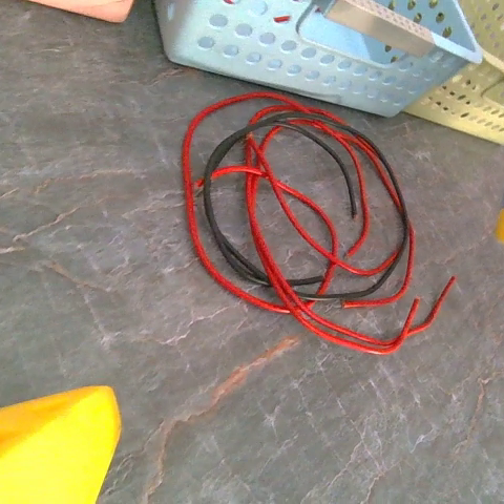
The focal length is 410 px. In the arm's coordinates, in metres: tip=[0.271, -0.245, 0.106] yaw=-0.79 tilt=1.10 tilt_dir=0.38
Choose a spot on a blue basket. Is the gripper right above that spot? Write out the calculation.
Blue basket: at (280, 44)
Going straight down, the gripper lands at: (170, 438)
Error right in the picture ≈ 0.013 m
Error up in the picture ≈ 0.200 m
Picture right, in the arm's axes = (cos(yaw), sin(yaw)) = (cos(-0.79), sin(-0.79)) = (0.704, -0.710)
Picture up, in the arm's axes = (-sin(yaw), cos(yaw)) = (0.710, 0.704)
Move = error right * picture right + error up * picture up = 0.013 * (0.704, -0.710) + 0.200 * (0.710, 0.704) = (0.151, 0.132) m
Goal = tip + move = (0.271, -0.245) + (0.151, 0.132) = (0.422, -0.113) m
Length of the move = sqrt(0.151^2 + 0.132^2) = 0.201 m
Lined up (within 0.02 m)? 0.201 >= 0.02, so no
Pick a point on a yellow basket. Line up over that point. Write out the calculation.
Yellow basket: at (500, 99)
Going straight down, the gripper lands at: (170, 438)
Error right in the picture ≈ 0.228 m
Error up in the picture ≈ 0.285 m
Picture right, in the arm's axes = (cos(yaw), sin(yaw)) = (cos(-0.79), sin(-0.79)) = (0.704, -0.710)
Picture up, in the arm's axes = (-sin(yaw), cos(yaw)) = (0.710, 0.704)
Move = error right * picture right + error up * picture up = 0.228 * (0.704, -0.710) + 0.285 * (0.710, 0.704) = (0.363, 0.039) m
Goal = tip + move = (0.271, -0.245) + (0.363, 0.039) = (0.634, -0.206) m
Length of the move = sqrt(0.363^2 + 0.039^2) = 0.365 m
Lined up before moving (within 0.02 m)? 0.365 >= 0.02, so no
